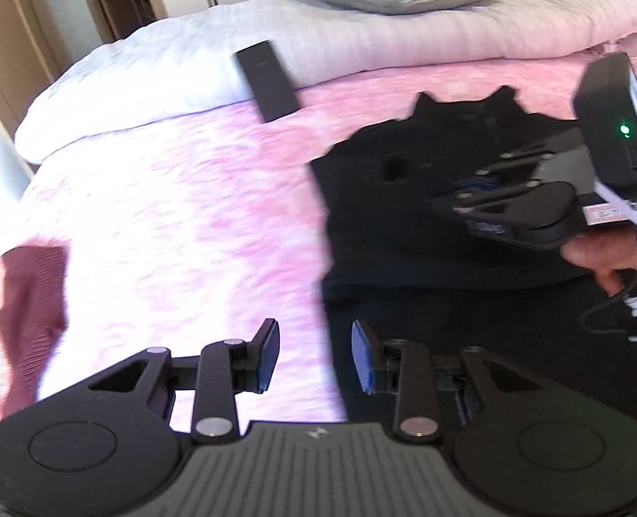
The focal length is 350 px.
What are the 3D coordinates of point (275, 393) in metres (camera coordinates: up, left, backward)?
(-0.118, 0.037, -0.285)

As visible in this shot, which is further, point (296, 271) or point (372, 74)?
point (372, 74)

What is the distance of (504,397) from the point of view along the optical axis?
0.065m

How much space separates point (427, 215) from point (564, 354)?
0.668 feet

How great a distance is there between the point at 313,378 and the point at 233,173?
33.0 centimetres

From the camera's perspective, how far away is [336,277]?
13.50 inches

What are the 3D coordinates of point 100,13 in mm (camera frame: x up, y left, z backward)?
(2065, 1877, -1971)

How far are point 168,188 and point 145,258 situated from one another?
0.135 meters

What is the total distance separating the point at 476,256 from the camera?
325 mm

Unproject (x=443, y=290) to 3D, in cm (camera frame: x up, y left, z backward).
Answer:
(-3.1, -11.9, -31.6)

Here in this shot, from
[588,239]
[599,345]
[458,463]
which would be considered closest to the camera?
[458,463]

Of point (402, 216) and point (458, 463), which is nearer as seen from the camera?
point (458, 463)

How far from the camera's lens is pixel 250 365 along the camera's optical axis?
0.097 meters

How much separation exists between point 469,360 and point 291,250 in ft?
1.012

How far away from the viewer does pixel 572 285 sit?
285mm

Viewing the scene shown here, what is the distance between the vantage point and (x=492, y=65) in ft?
1.946

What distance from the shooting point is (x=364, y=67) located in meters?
0.600

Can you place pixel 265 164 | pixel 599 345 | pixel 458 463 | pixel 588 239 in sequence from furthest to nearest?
pixel 265 164 → pixel 599 345 → pixel 588 239 → pixel 458 463

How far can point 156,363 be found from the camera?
8.4 centimetres

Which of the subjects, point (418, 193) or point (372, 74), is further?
point (372, 74)

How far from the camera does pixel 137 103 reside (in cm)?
58.8

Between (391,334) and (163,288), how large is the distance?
0.863ft

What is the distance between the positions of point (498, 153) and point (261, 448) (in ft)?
1.555
